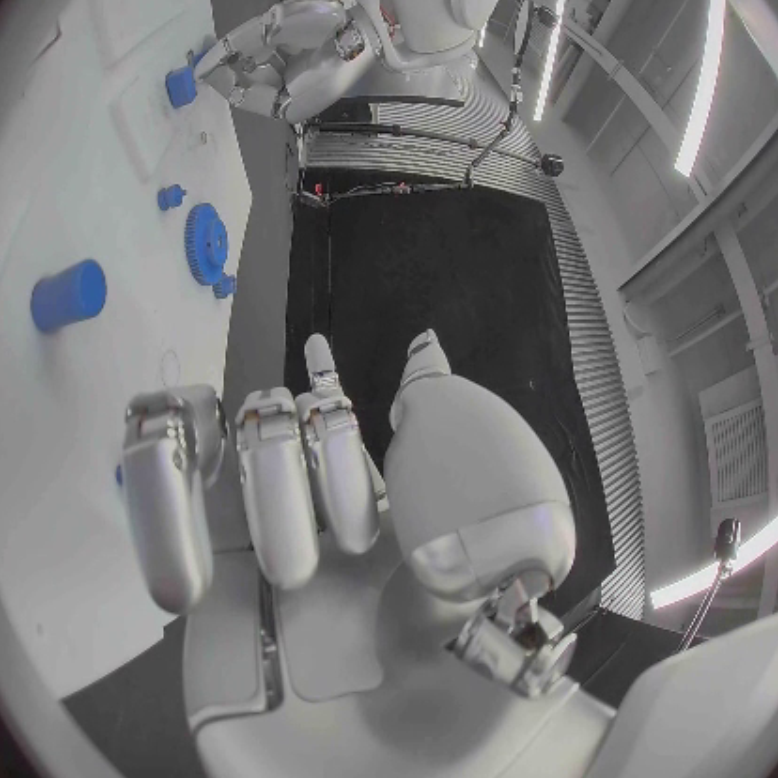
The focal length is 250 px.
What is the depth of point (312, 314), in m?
0.843
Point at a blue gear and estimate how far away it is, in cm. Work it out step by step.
Position in the image: (203, 233)
Opposite edges: (206, 203), (206, 284)
Apparent span = 284 - 203 = 81 px
Actual span ~ 5.9 cm
Distance = focal length * actual span / apparent span = 250 * 5.9 / 81 = 18.2 cm
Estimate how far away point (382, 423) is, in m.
0.843
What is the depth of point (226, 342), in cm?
24.0
